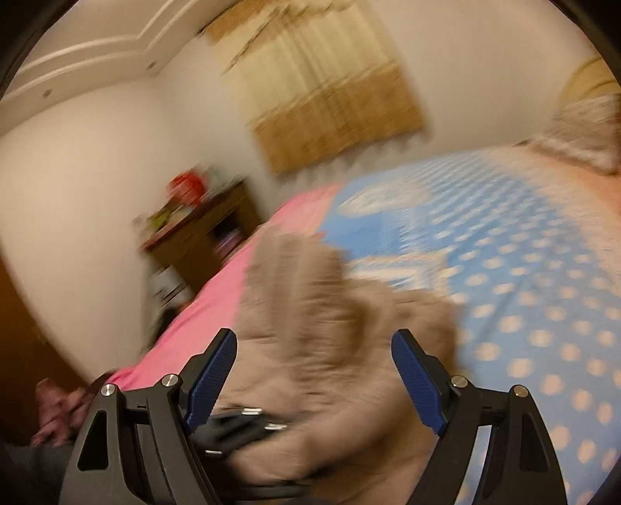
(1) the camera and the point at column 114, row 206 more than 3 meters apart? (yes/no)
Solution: No.
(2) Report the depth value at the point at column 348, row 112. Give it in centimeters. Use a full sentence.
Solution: The point at column 348, row 112 sits 160.4 centimeters from the camera.
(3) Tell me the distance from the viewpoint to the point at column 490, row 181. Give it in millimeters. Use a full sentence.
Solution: The point at column 490, row 181 is at a depth of 559 millimeters.
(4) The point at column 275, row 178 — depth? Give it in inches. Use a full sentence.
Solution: Measured from the camera, the point at column 275, row 178 is 88.2 inches away.
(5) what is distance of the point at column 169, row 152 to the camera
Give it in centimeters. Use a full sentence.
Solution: The camera is separated from the point at column 169, row 152 by 204.0 centimeters.
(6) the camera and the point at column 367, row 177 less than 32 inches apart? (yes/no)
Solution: No.
